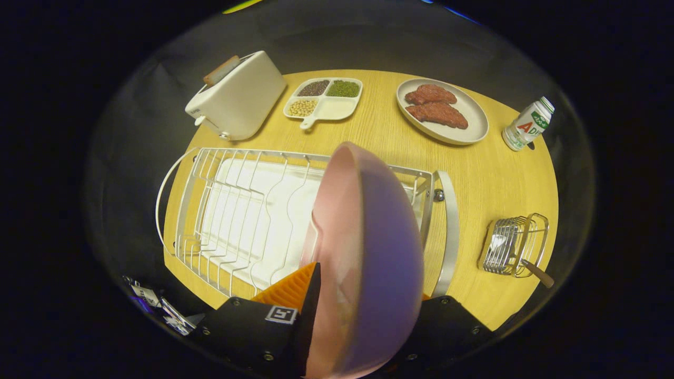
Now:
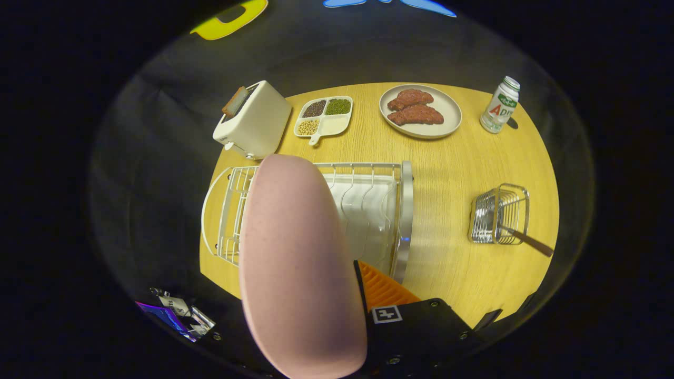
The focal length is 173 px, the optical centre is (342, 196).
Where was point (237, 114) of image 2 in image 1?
[217, 83]
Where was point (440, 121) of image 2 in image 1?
[464, 126]
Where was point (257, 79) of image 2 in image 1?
[256, 50]
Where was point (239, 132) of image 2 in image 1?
[215, 105]
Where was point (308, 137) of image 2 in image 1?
[301, 119]
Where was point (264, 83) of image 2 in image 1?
[261, 53]
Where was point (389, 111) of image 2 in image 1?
[407, 104]
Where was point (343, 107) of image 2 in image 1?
[350, 90]
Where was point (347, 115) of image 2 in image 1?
[354, 99]
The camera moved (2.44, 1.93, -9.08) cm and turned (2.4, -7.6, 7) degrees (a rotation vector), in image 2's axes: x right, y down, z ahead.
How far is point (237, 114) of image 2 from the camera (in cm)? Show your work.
Match in image 1: (217, 83)
Lens distortion: too large to triangulate
Depth by eye ≈ 31.6 cm
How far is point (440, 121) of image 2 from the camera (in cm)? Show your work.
Match in image 1: (464, 126)
Lens distortion: too large to triangulate
Depth by eye ≈ 31.2 cm
